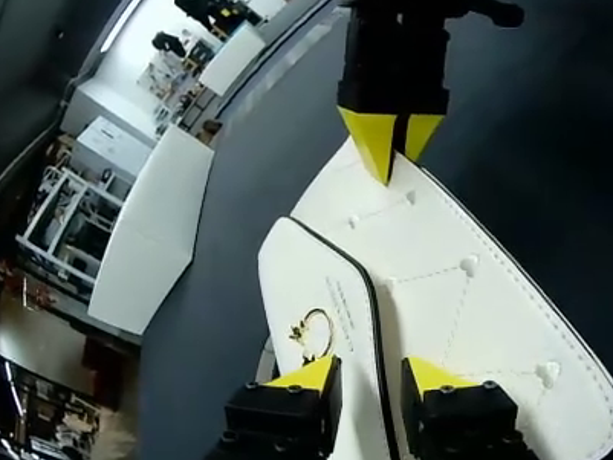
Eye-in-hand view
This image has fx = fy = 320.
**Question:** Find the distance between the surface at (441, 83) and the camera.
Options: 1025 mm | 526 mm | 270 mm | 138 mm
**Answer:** 138 mm

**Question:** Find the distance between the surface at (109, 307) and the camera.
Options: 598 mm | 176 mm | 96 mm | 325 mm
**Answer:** 598 mm

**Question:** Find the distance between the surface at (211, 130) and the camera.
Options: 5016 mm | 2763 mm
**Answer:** 5016 mm

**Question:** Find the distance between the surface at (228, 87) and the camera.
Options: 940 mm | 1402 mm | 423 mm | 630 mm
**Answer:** 1402 mm

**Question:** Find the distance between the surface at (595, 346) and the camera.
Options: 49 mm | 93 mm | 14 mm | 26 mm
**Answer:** 93 mm

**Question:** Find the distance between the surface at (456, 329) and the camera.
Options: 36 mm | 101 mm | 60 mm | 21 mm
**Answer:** 101 mm

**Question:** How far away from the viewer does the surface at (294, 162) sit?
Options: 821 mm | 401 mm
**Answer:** 401 mm

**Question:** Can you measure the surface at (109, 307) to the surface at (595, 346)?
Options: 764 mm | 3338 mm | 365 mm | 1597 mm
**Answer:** 764 mm

